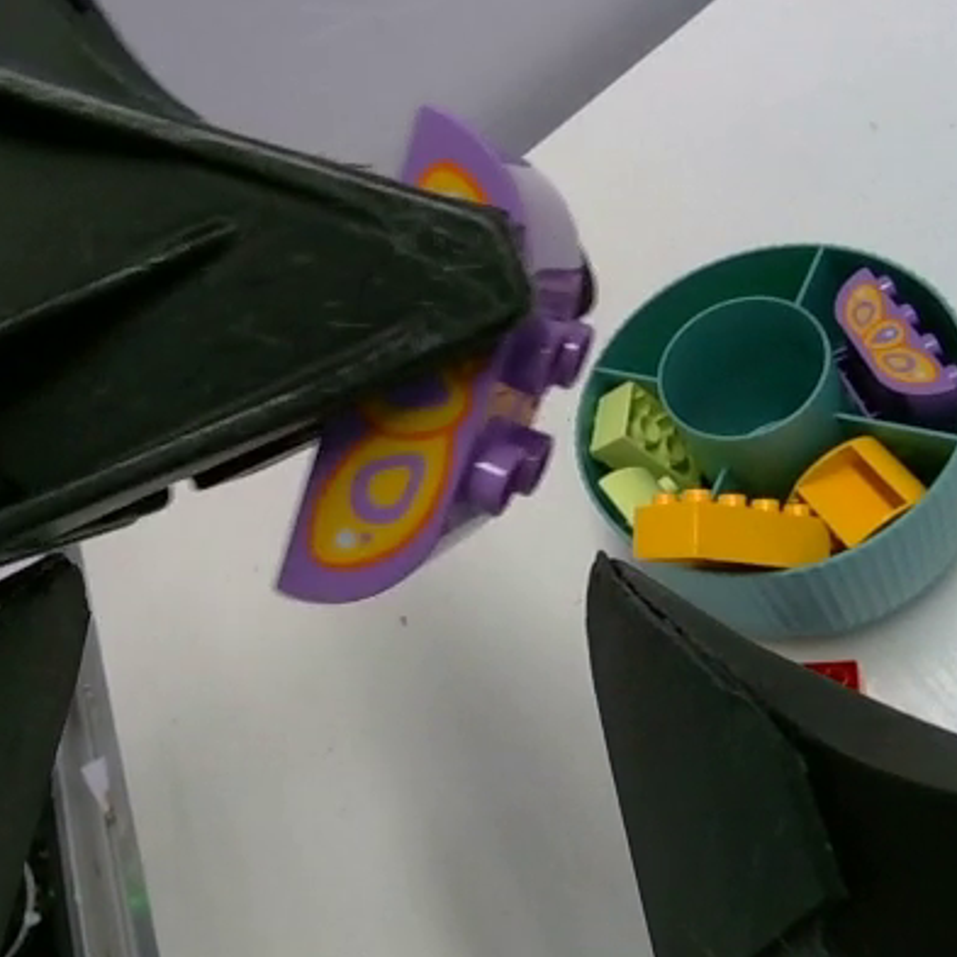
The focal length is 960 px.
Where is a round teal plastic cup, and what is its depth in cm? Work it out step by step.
Pixel: (746, 376)
Opposite edges: (709, 307), (802, 467)
Apparent span = √((802 - 709)² + (467 - 307)²) = 185 px
Actual span ≈ 7.2 cm
Depth = focal length · actual span / apparent span = 960 · 7.2 / 185 = 37.4 cm
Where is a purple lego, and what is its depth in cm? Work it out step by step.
Pixel: (897, 368)
Opposite edges: (838, 293), (942, 425)
Apparent span = √((942 - 838)² + (425 - 293)²) = 168 px
Actual span ≈ 6.2 cm
Depth = focal length · actual span / apparent span = 960 · 6.2 / 168 = 35.4 cm
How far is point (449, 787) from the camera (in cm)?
46.8
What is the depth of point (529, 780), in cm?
44.9
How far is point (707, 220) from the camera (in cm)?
54.3
